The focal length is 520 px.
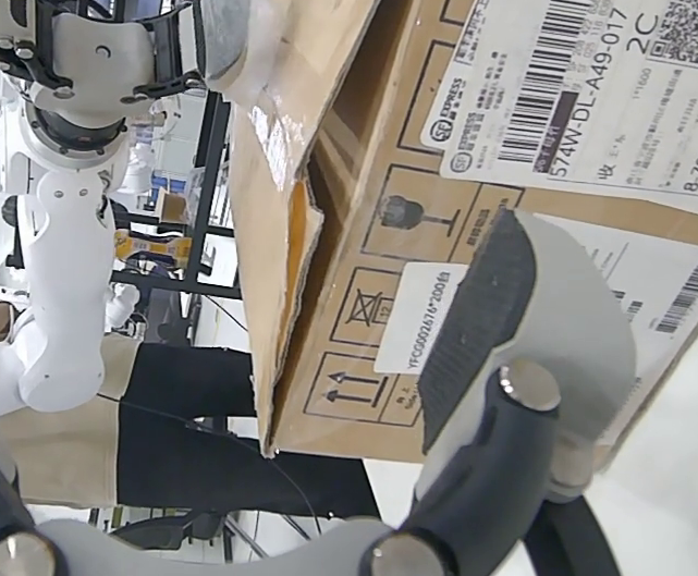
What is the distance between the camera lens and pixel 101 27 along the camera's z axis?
25.8 centimetres

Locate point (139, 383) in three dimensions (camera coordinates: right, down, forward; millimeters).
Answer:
(-405, 197, 1020)

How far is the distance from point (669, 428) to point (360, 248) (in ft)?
0.533

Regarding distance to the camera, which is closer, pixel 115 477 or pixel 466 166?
pixel 466 166

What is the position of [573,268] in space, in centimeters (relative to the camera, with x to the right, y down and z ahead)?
(3.5, -0.3, 9.3)

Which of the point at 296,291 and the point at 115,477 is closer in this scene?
the point at 296,291

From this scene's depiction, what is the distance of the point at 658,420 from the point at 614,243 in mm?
96

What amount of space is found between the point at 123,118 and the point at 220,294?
66.1 centimetres

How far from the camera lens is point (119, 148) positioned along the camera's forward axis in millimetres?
359

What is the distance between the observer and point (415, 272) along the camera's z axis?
194 mm

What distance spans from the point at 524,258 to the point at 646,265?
0.479 feet

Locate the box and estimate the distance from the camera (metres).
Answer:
(426, 74), 0.155 metres

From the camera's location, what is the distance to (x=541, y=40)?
0.157 meters

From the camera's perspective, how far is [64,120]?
0.974ft

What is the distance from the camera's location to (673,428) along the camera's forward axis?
10.00 inches

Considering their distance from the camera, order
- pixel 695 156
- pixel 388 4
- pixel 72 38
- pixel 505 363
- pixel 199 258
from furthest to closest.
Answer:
pixel 199 258 > pixel 72 38 > pixel 695 156 > pixel 388 4 > pixel 505 363

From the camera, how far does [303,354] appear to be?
20.5cm

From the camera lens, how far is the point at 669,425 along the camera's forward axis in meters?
0.257
